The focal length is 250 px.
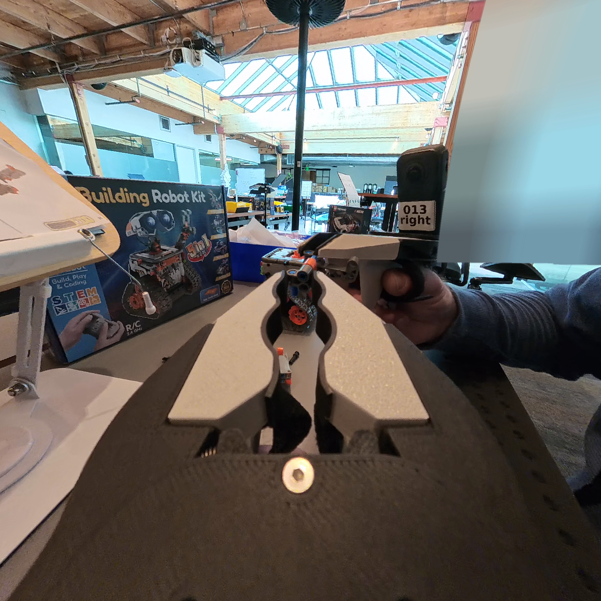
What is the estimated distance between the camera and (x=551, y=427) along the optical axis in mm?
1238

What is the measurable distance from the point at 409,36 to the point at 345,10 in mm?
859

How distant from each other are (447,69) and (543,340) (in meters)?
5.734

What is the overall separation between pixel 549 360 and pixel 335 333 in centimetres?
37.8

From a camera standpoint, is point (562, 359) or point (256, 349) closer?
point (256, 349)

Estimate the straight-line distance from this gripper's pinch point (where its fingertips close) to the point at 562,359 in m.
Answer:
0.372

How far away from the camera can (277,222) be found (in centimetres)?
370.6

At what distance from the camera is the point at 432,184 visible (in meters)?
0.240

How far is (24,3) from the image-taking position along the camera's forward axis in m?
3.432

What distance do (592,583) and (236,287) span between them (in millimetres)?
614

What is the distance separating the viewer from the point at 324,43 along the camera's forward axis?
339.7 centimetres

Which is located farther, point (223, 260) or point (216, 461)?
point (223, 260)

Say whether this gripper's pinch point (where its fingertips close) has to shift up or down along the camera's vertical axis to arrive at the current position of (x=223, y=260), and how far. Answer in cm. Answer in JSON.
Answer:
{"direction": "up", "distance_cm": 6.9}

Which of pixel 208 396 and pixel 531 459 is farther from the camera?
pixel 531 459

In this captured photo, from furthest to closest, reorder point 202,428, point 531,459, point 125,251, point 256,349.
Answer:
point 125,251 → point 531,459 → point 256,349 → point 202,428

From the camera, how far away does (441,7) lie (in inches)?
116.68

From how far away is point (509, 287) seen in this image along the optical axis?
2.065 metres

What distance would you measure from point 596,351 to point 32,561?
0.528 metres

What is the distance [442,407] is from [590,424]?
0.325 metres

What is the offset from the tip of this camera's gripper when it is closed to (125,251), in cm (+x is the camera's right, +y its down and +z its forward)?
(-25.1, -5.4, 21.0)

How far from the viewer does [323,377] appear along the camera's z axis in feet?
0.243

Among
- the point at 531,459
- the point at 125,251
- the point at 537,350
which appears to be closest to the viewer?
the point at 531,459

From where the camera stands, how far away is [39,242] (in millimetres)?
186

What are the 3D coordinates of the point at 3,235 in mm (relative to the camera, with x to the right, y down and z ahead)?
(-205, -45, 174)

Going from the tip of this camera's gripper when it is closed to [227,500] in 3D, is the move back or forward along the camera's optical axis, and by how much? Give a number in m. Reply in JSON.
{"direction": "back", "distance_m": 0.106}

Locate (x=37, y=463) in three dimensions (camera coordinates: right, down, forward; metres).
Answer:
(-0.216, 0.134, 0.207)

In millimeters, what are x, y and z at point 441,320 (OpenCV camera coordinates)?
(155, 22, 277)
